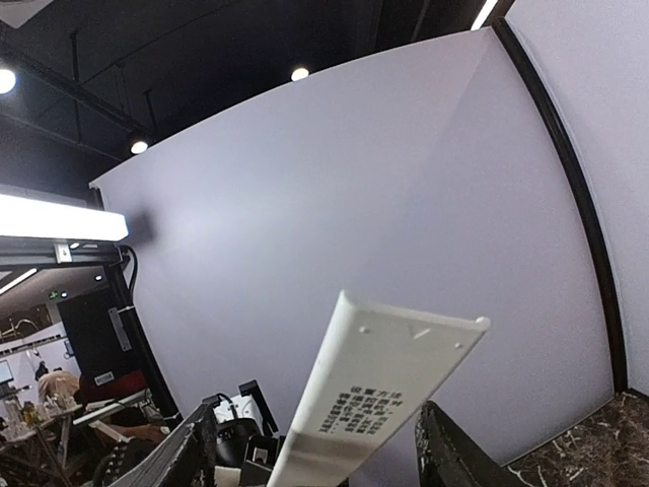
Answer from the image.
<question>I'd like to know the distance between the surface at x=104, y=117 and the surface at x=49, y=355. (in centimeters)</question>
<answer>240.5 centimeters</answer>
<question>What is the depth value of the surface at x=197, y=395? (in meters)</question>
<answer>0.660 meters</answer>
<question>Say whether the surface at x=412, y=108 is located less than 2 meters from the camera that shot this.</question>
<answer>yes</answer>
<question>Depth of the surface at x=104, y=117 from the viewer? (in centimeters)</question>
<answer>242.8 centimeters</answer>
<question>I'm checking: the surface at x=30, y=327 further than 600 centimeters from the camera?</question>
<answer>no</answer>
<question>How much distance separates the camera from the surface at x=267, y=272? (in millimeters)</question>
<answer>654 millimeters</answer>
